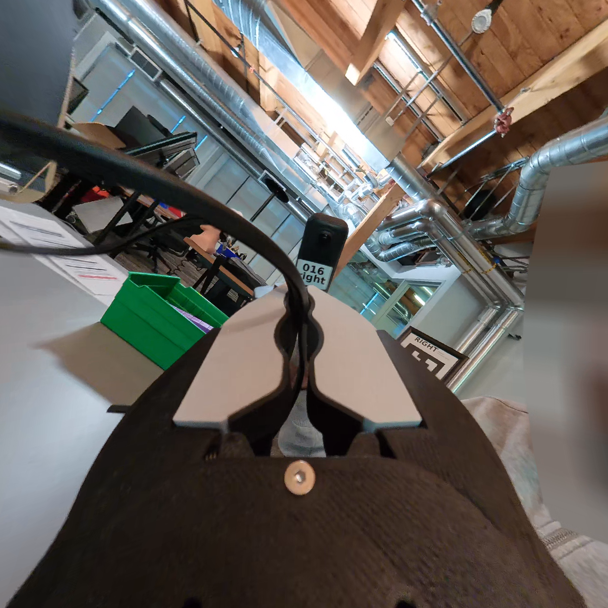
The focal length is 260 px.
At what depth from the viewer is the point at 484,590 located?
0.123 feet

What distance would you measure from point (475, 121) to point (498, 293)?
1.736 meters

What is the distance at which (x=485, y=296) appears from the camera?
3.020 meters

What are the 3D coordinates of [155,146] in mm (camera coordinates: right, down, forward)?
(-561, -594, 964)

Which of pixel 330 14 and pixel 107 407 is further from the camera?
pixel 330 14

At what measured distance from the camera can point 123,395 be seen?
13.48 inches

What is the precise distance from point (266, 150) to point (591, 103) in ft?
14.563

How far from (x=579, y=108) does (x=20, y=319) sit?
129.34 inches

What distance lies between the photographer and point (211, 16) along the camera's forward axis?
12.244ft

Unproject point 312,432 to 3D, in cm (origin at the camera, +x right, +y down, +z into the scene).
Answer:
(1.1, 17.4, 34.6)

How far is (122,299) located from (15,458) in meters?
0.270

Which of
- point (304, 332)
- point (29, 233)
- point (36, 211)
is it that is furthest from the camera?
point (36, 211)

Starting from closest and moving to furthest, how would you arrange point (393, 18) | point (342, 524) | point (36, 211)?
point (342, 524) < point (36, 211) < point (393, 18)

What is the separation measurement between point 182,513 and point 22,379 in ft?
1.165

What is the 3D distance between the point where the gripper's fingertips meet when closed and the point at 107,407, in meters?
0.322

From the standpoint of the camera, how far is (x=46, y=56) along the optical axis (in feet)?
0.957

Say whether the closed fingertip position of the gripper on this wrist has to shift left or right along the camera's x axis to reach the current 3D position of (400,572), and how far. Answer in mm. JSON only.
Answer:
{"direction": "right", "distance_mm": 16}

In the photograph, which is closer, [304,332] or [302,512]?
[302,512]

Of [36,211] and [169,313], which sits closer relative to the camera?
[169,313]

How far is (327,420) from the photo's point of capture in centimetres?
7.2

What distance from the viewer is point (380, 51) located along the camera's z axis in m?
2.577

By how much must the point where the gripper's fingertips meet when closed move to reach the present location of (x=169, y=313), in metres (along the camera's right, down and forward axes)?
(-0.229, 0.026, 0.292)

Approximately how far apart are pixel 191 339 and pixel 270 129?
5.072 metres

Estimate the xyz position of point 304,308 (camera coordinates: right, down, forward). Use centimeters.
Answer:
(0.0, 0.2, 11.4)

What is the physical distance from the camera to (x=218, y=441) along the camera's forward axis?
6.0 centimetres

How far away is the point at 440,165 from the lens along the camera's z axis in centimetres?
255.6

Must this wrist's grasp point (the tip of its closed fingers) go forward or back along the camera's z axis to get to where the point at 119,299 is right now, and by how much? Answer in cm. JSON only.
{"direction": "forward", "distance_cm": 28.9}
